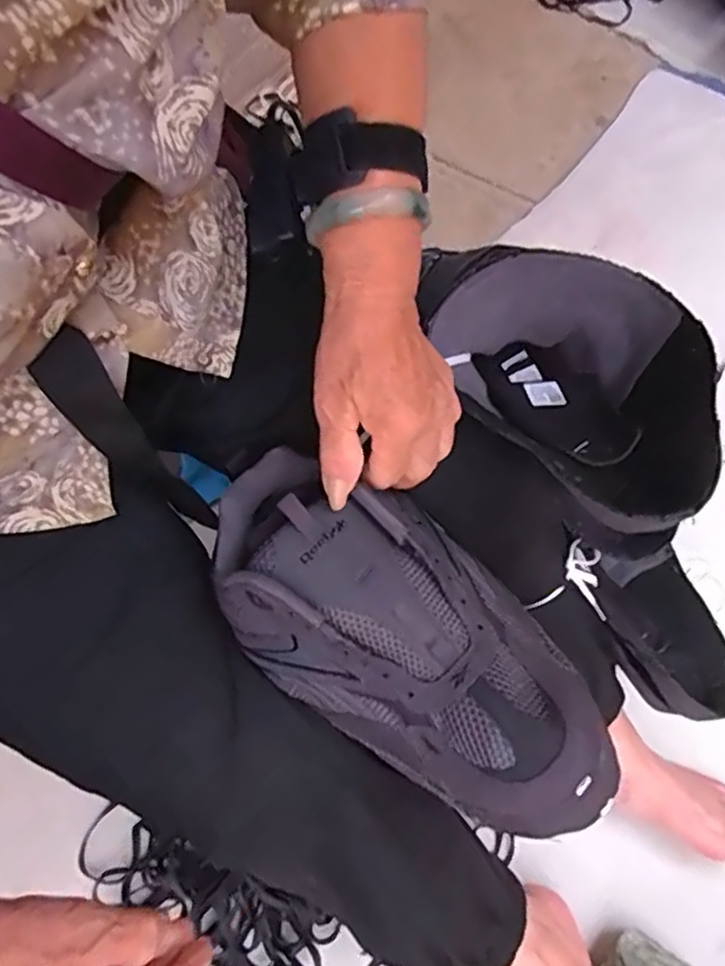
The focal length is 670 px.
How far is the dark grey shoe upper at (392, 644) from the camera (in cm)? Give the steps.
Endpoints: (227, 487), (595, 821)
Real size ≈ 28.3 cm
Size in pixels = √((595 - 227)² + (821 - 487)²) = 497 px
Depth = focal length · real size / size in pixels = 670 · 28.3 / 497 = 38.2 cm
